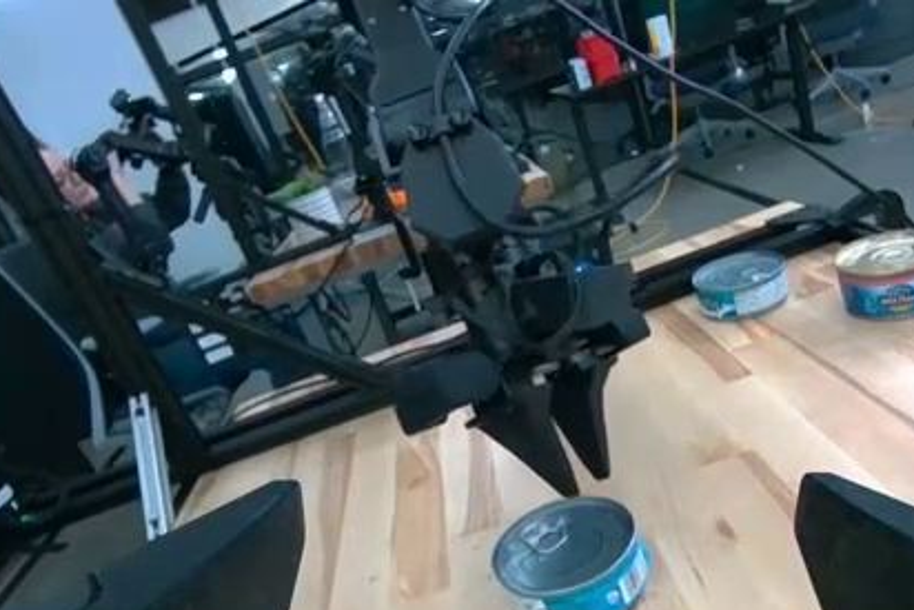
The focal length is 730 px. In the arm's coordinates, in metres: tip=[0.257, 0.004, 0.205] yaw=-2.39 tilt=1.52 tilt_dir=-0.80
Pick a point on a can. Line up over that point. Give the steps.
Can: pixel (571, 564)
Where the gripper would land: below the image
Error right in the image ≈ -0.041 m
Error up in the image ≈ 0.234 m
Image right, in the arm's axes = (cos(yaw), sin(yaw)) = (cos(-2.39), sin(-2.39)) = (-0.731, -0.683)
Image up, in the arm's axes = (-sin(yaw), cos(yaw)) = (0.683, -0.731)
Move = error right * image right + error up * image up = -0.041 * (-0.731, -0.683) + 0.234 * (0.683, -0.731) = (0.190, -0.143) m
Goal = tip + move = (0.257, 0.004) + (0.190, -0.143) = (0.447, -0.139) m
Length of the move = sqrt(0.190^2 + (-0.143)^2) = 0.238 m
Lined up already (within 0.02 m)? 0.238 >= 0.02, so no
